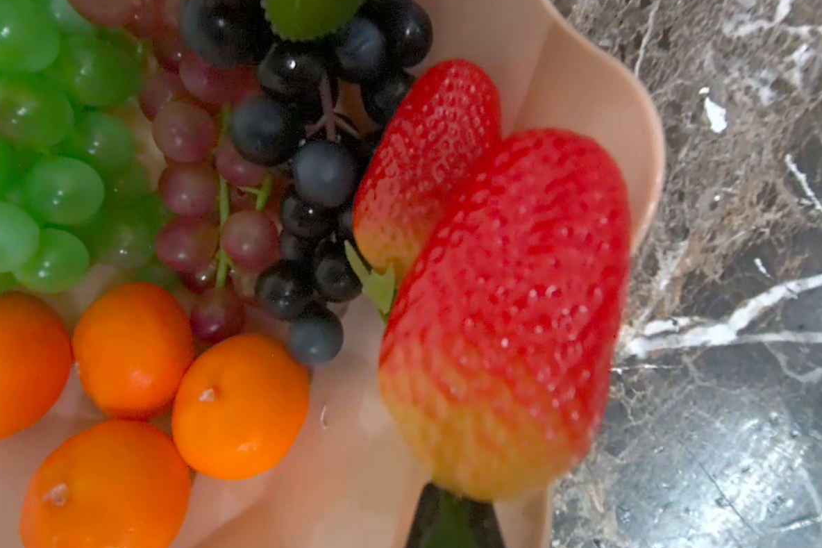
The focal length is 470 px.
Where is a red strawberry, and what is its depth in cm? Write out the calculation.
Position in the image: (501, 334)
Edge pixels: (400, 293), (618, 333)
Apparent span = sqrt((618 - 400)**2 + (333 - 293)**2) = 222 px
Physical span ~ 3.6 cm
Depth = focal length * physical span / apparent span = 470 * 3.6 / 222 = 7.6 cm
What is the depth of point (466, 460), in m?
0.070
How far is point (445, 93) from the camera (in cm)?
12.0
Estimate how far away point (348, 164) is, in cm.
13.3
